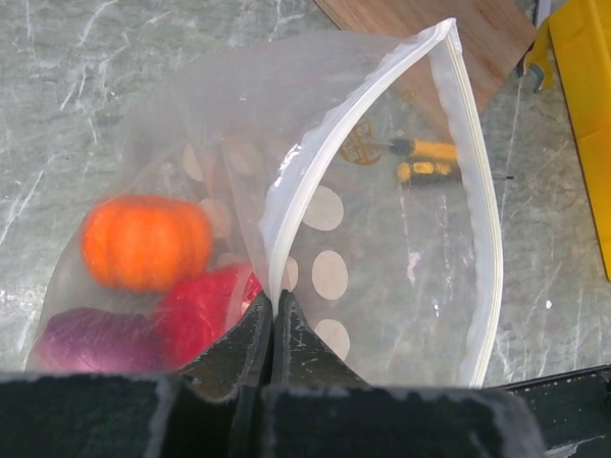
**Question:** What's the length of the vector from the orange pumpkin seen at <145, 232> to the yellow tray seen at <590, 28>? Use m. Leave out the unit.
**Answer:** 0.540

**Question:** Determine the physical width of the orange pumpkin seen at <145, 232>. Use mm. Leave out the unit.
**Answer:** 82

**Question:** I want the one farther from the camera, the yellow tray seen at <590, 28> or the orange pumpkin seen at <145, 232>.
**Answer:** yellow tray

